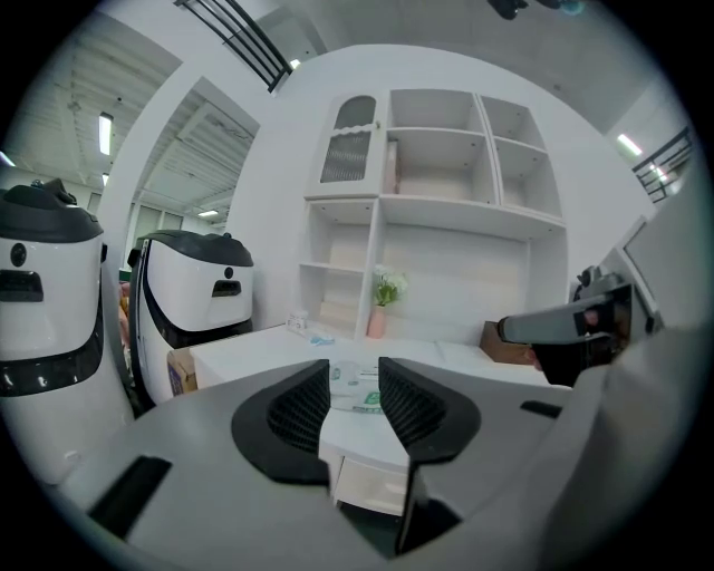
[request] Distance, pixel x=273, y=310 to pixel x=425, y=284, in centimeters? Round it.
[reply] Somewhere around 85 centimeters.
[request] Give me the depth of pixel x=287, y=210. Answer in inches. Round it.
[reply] 38 inches.
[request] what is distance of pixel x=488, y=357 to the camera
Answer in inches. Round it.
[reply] Depth: 19 inches.
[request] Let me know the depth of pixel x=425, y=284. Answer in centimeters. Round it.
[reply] 70 centimeters, roughly.
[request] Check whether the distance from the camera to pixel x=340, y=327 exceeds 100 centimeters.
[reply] no
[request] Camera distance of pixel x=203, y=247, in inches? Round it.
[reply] Roughly 21 inches from the viewpoint.
